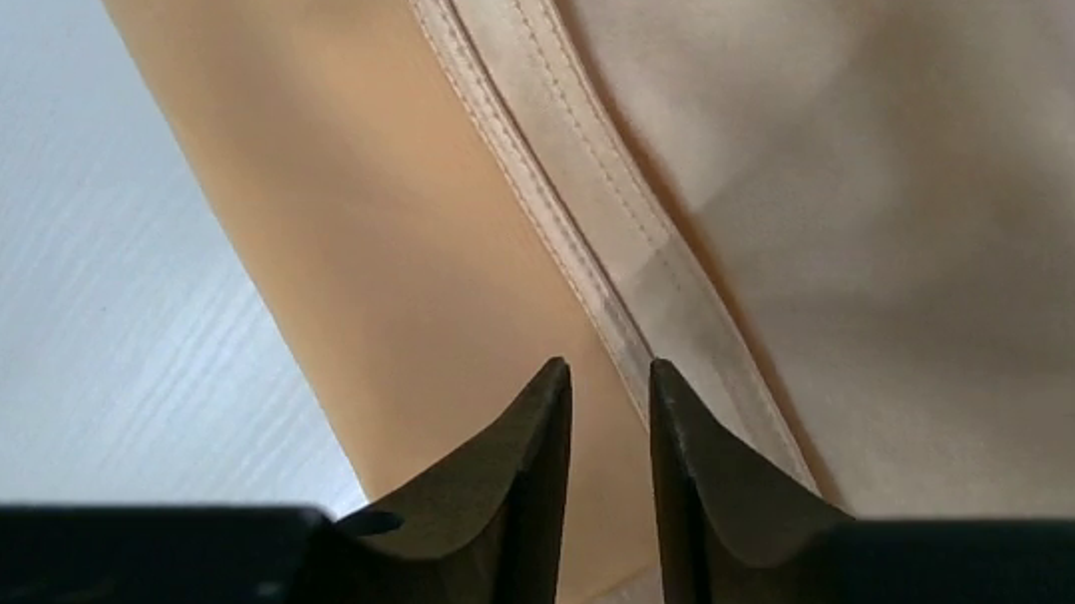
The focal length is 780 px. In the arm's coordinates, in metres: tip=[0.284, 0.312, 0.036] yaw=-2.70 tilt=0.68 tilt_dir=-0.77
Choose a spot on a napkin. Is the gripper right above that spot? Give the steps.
Napkin: at (876, 102)
Spot straight below the gripper: (610, 367)
Gap right in the picture ≈ 0.045 m
Gap up in the picture ≈ 0.052 m
Picture right, in the arm's axes = (cos(yaw), sin(yaw)) = (cos(-2.70), sin(-2.70)) = (-0.904, -0.427)
Picture up, in the arm's axes = (-sin(yaw), cos(yaw)) = (0.427, -0.904)
Move = gap right × picture right + gap up × picture up = 0.045 × (-0.904, -0.427) + 0.052 × (0.427, -0.904) = (-0.018, -0.066) m
Target = tip + move = (0.284, 0.312) + (-0.018, -0.066) = (0.266, 0.246) m
Length of the move = √((-0.018)² + (-0.066)²) = 0.068 m
Lined up (within 0.02 m)? 0.068 ≥ 0.02, so no
